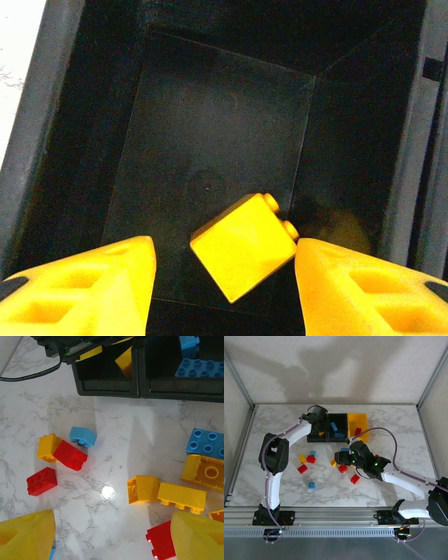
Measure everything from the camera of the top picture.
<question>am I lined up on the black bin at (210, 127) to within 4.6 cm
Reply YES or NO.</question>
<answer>YES.</answer>
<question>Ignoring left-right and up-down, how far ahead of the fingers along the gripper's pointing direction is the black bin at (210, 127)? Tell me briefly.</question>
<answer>7.7 cm in the pointing direction.</answer>
